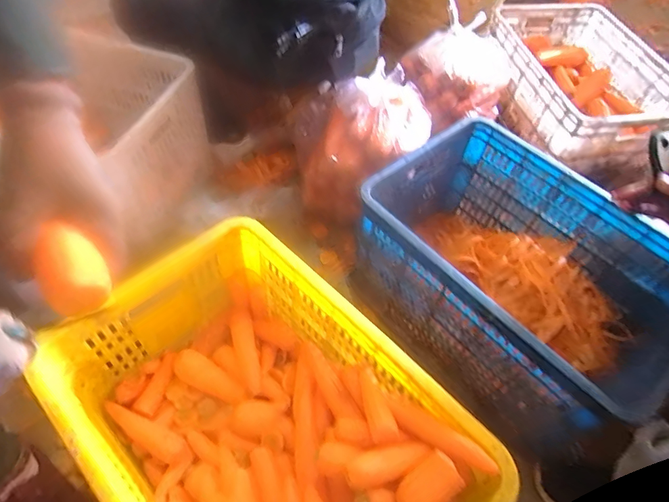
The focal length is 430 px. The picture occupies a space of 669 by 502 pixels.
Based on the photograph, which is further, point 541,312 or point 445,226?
point 445,226

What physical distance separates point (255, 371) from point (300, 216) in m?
0.45

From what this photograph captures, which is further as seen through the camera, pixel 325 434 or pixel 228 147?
pixel 228 147

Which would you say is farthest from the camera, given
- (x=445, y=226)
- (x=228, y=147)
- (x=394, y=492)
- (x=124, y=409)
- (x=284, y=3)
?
(x=228, y=147)

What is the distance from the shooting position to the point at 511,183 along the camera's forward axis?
940mm

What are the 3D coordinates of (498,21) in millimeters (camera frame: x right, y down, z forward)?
(479, -672, 1262)

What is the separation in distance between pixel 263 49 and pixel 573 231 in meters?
0.73

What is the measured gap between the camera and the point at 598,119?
976mm

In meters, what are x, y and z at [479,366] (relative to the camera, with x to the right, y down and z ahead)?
(0.260, 0.208, 0.773)

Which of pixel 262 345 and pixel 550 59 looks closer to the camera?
pixel 262 345

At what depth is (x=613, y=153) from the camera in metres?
1.13

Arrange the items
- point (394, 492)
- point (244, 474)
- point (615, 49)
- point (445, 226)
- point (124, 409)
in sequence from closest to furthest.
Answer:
point (394, 492) < point (244, 474) < point (124, 409) < point (445, 226) < point (615, 49)

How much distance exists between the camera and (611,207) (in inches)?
31.70

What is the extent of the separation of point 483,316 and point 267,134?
754mm

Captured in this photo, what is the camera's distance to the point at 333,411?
623 mm

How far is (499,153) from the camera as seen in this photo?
91.5 centimetres

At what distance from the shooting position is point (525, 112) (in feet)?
3.87

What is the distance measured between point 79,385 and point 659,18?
285.5 cm

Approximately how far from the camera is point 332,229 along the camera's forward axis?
3.438ft

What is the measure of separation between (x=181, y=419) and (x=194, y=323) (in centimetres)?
15.9

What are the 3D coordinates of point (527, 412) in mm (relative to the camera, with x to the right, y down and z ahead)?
(333, 278, 744)

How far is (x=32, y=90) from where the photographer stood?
0.905 feet

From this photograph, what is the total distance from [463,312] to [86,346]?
579 mm
